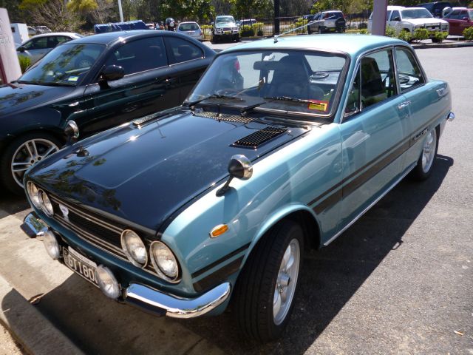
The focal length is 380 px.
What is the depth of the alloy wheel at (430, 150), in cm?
349.7
